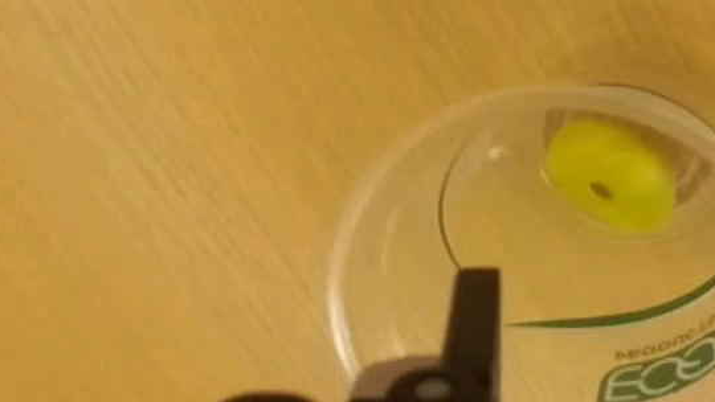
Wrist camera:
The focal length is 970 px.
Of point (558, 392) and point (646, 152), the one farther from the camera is point (558, 392).
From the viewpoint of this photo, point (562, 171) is 27.6cm away.
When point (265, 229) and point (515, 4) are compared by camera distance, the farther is point (265, 229).
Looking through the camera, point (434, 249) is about 30.2cm away.
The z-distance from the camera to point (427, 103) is 29.2cm.
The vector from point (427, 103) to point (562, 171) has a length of 4.6cm.
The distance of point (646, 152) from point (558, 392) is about 9.3cm.
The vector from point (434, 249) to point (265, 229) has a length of 6.0cm.
